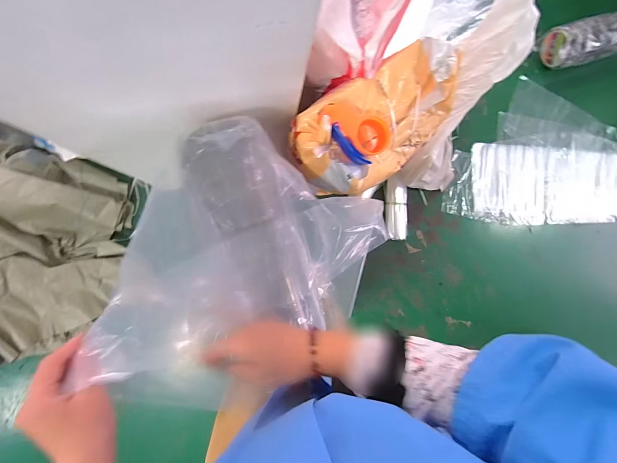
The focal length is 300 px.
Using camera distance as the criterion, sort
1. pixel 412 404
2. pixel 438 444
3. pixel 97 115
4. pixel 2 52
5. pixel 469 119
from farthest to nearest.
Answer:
pixel 469 119
pixel 97 115
pixel 2 52
pixel 412 404
pixel 438 444

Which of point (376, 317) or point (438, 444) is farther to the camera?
point (376, 317)

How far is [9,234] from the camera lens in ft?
3.336

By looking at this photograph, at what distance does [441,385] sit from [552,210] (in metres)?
1.737

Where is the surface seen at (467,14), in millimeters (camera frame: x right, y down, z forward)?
(701, -956, 1308)

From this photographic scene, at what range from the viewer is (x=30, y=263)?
1.044 m

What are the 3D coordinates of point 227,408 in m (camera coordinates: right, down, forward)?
(-0.165, 0.361, 0.603)

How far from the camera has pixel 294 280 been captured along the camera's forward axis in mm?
564

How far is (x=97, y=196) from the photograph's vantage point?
3.337ft

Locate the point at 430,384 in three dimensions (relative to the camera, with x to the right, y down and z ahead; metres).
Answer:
(0.111, 0.139, 0.269)

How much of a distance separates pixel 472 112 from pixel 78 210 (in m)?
1.848

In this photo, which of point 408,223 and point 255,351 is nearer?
point 255,351

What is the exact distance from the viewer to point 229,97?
682mm

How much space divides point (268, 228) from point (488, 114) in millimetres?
1515

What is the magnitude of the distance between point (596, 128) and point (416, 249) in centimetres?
136.9

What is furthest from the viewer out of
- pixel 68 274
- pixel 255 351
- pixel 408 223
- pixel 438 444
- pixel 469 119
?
pixel 469 119

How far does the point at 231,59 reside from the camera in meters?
0.644

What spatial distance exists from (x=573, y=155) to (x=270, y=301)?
6.161 ft

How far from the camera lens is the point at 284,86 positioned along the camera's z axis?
2.287 ft

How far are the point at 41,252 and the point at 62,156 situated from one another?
42.1cm

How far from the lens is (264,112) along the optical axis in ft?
2.357

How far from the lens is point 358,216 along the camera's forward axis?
64.6 centimetres

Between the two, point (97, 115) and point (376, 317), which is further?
point (376, 317)
